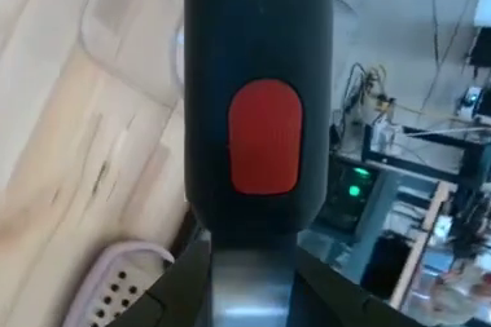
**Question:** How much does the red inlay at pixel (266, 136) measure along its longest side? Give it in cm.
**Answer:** 1.9 cm

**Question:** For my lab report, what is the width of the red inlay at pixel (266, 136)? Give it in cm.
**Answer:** 1.2 cm

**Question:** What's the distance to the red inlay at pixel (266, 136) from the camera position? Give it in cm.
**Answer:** 6.9 cm

